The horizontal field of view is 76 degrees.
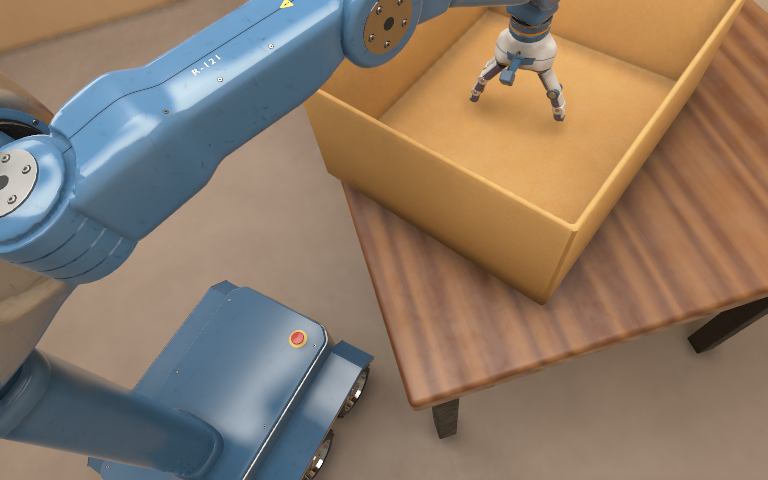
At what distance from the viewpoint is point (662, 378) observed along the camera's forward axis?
1354mm

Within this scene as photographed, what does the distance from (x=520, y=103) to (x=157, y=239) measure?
141.3cm

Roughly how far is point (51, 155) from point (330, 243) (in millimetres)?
1333

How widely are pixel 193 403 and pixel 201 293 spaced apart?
1.734 feet

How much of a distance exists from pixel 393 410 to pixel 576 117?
0.931m

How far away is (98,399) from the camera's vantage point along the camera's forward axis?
73.7 centimetres

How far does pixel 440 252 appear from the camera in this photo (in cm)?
78.3

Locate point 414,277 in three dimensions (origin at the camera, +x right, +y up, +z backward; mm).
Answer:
(48, -59, -766)

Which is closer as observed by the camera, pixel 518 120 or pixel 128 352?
pixel 518 120

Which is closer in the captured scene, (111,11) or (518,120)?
(518,120)

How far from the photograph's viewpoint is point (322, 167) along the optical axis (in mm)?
1861

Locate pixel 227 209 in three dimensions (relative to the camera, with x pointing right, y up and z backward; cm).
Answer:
(-58.0, 11.3, -181.5)

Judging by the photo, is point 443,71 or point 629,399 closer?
point 443,71

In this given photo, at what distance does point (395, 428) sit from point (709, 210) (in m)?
0.960

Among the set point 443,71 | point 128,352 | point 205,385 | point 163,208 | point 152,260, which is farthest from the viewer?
point 152,260

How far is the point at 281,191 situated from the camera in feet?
5.996

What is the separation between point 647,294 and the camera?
710 mm

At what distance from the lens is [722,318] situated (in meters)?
1.223

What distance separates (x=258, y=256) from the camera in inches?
66.91

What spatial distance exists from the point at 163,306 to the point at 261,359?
0.601m

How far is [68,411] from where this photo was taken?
684 millimetres

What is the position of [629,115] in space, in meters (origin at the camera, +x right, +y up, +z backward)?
(0.431, 0.219, -0.861)

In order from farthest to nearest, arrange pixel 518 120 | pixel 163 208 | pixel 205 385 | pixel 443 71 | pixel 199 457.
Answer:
pixel 205 385, pixel 199 457, pixel 443 71, pixel 518 120, pixel 163 208
